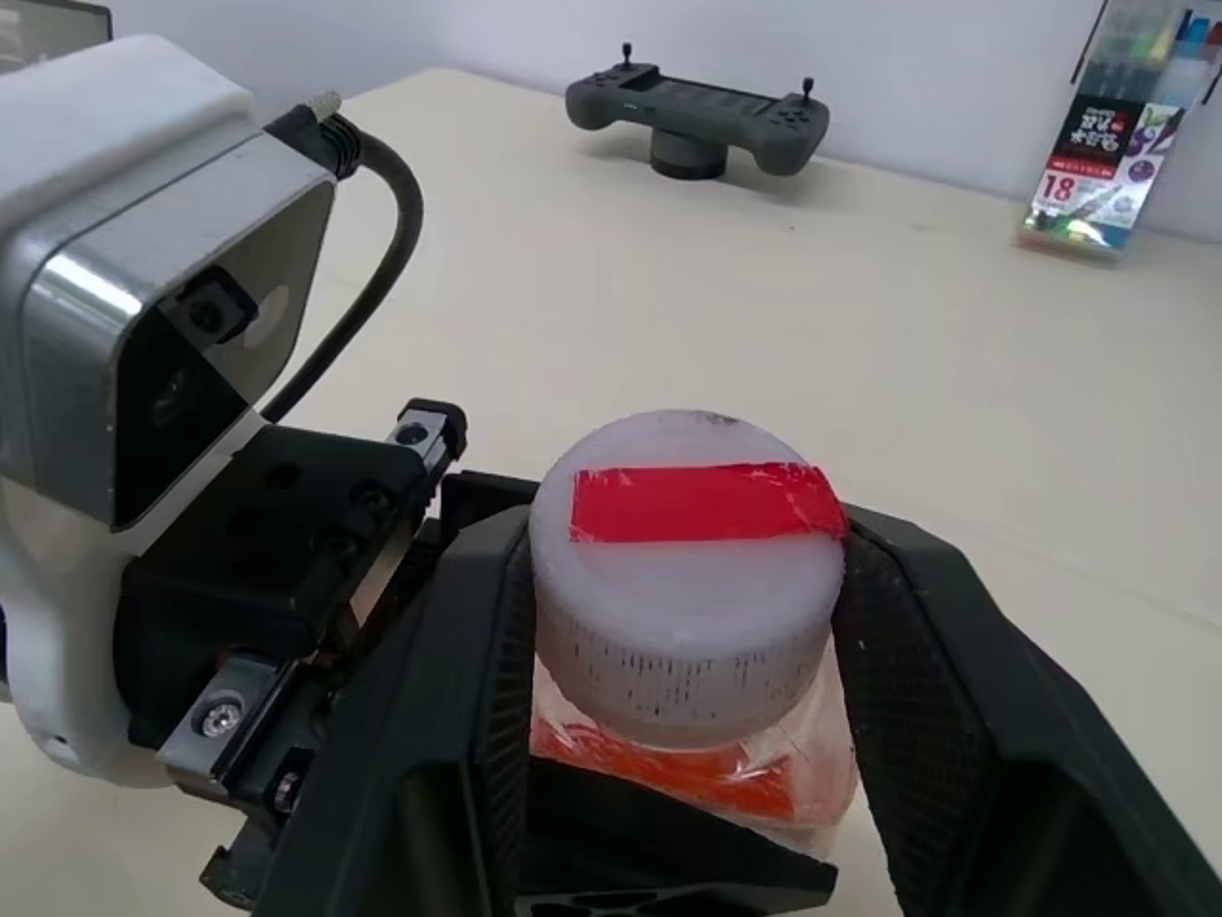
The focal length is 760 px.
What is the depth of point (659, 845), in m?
0.107
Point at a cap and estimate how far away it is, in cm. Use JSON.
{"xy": [688, 545], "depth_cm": 8.8}
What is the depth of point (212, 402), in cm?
10.4
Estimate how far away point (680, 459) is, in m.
0.096
